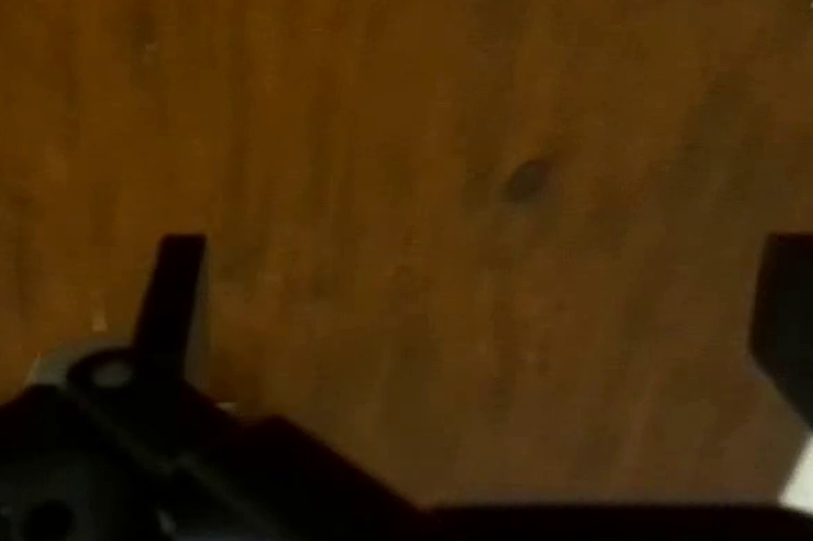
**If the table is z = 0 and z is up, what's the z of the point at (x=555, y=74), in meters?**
0.000 metres

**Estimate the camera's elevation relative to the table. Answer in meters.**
0.516 metres

